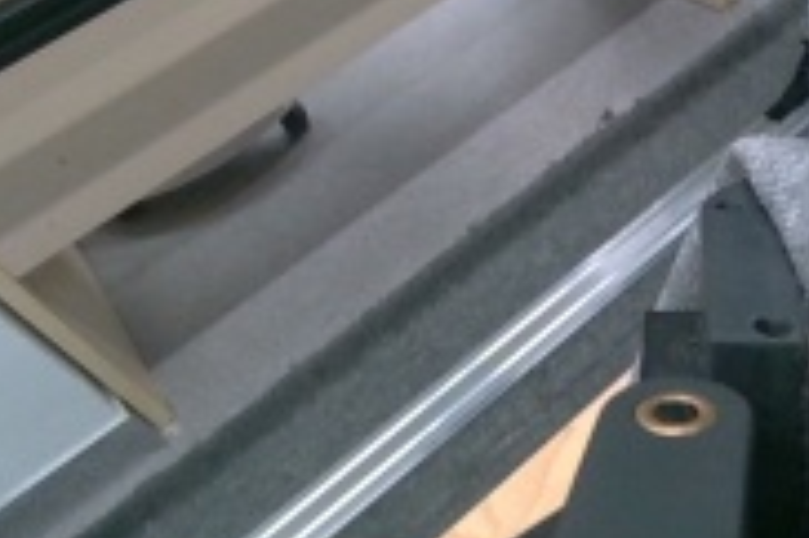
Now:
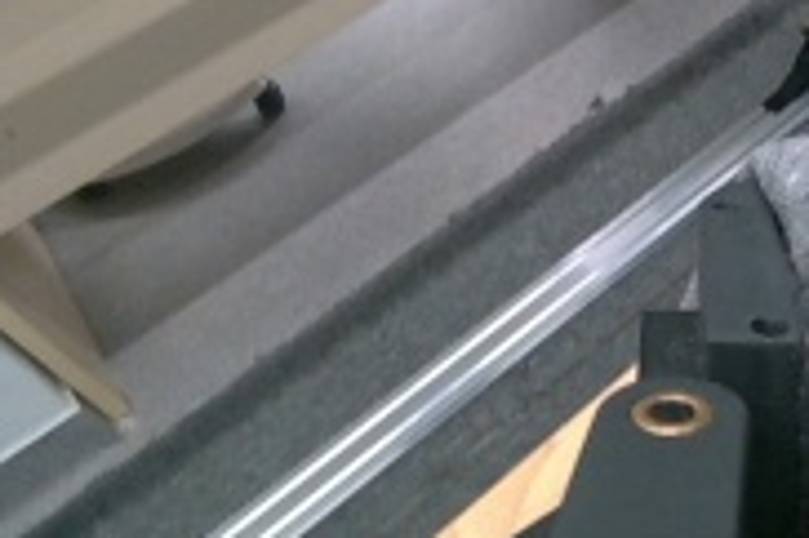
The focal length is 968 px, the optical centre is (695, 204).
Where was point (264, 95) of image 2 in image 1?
[289, 116]
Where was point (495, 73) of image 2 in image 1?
[509, 89]
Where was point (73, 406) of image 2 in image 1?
[121, 415]
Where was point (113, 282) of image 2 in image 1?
[152, 296]
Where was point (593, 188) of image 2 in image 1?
[605, 198]
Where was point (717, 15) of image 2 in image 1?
[721, 28]
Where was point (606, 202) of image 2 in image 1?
[618, 211]
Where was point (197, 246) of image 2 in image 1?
[231, 261]
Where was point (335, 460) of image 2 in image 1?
[368, 459]
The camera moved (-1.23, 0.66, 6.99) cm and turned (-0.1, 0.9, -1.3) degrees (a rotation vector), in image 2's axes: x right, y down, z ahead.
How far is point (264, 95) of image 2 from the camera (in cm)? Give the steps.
In image 1: (289, 116)
Lens distortion: small
With the camera's turn undone = (289, 116) rotated by (0.1, -0.9, 1.3) degrees = (273, 104)
Shift in x = 273 - 264 = 9 px, too small to triangulate
Depth ≈ 171.2 cm
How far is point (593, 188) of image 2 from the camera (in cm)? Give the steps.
In image 1: (605, 198)
Lens distortion: small
With the camera's turn undone = (605, 198) rotated by (0.1, -0.9, 1.3) degrees = (590, 194)
Shift in y = 194 - 188 = 6 px, too small to triangulate
Depth ≈ 142.3 cm
